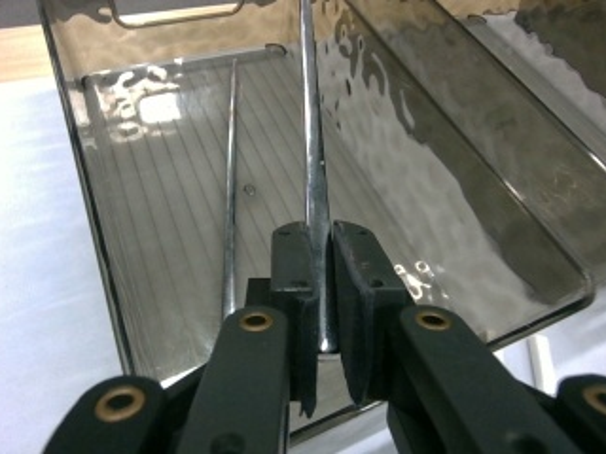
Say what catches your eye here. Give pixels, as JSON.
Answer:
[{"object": "metal chopstick", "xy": [313, 142]}]

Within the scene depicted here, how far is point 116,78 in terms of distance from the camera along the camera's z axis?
273 millimetres

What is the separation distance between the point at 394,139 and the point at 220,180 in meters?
0.101

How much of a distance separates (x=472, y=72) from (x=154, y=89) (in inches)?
7.81

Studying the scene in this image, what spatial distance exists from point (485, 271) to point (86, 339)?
184 millimetres

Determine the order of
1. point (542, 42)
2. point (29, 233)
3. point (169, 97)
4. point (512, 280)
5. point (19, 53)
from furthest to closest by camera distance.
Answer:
1. point (542, 42)
2. point (19, 53)
3. point (169, 97)
4. point (29, 233)
5. point (512, 280)

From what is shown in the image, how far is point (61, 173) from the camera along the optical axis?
0.743ft

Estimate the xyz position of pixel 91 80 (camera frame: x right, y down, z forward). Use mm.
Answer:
(-142, -99, 269)

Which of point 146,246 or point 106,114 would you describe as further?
point 106,114

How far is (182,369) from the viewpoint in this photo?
0.591 feet

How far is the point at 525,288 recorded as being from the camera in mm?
172

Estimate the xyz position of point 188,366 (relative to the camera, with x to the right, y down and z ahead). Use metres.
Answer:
(-0.052, 0.062, 0.182)

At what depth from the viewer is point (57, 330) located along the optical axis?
0.595ft

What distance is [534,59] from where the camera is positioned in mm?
355

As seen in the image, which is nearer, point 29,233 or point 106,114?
point 29,233

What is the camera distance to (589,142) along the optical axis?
0.312 metres

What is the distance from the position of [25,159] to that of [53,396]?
13.7cm

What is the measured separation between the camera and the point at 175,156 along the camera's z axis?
24.5 cm
